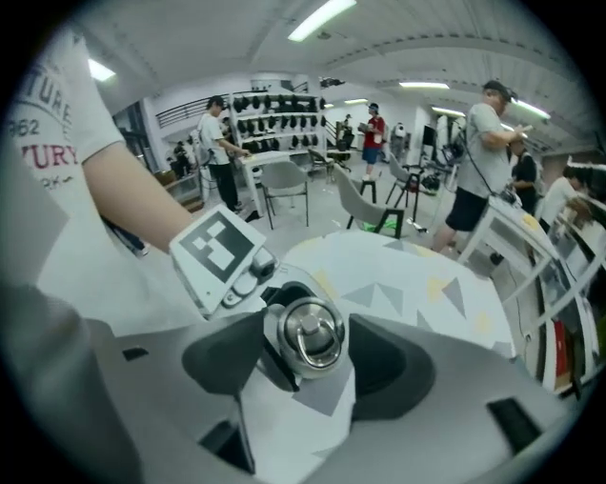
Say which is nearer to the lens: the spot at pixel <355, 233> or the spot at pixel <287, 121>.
The spot at pixel <355, 233>.
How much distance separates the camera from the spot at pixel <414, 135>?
~3.52 meters.
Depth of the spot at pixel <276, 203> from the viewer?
~2.27 meters.
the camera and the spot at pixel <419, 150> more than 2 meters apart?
Yes.
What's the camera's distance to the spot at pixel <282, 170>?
~1.17 meters.
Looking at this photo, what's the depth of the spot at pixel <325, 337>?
~0.09 meters.
